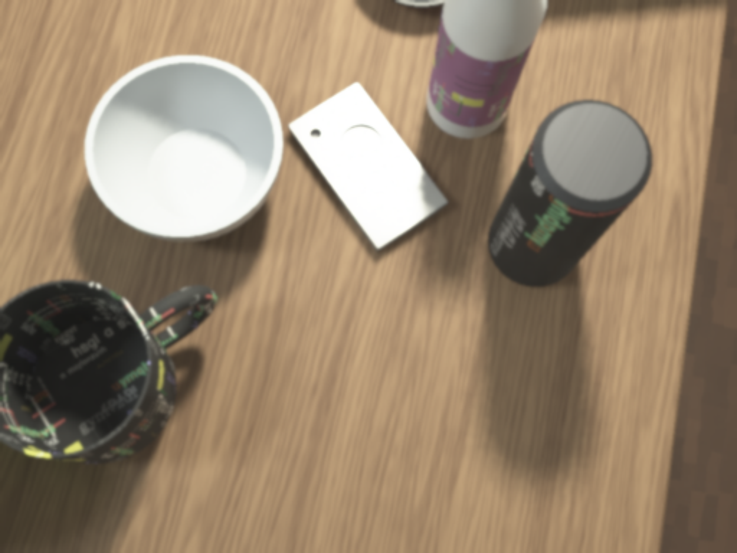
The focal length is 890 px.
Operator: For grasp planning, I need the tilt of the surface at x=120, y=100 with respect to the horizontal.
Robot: approx. 81°
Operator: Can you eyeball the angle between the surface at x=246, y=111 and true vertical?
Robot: approx. 27°
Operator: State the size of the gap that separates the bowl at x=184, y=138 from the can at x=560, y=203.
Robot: approx. 5 inches
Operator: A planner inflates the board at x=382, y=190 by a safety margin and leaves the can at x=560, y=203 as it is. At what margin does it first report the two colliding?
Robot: approx. 1 inch
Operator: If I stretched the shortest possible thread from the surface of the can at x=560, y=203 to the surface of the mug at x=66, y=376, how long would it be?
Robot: approx. 6 inches
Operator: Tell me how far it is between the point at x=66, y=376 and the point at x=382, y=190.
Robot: approx. 8 inches
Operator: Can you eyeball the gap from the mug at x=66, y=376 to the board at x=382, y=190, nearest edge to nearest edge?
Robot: approx. 4 inches
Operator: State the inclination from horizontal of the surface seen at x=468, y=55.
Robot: approx. 90°
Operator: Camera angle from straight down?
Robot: approx. 16°
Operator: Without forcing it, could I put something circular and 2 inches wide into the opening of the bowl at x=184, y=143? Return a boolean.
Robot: true
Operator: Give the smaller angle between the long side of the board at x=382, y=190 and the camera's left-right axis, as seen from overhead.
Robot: approx. 55°
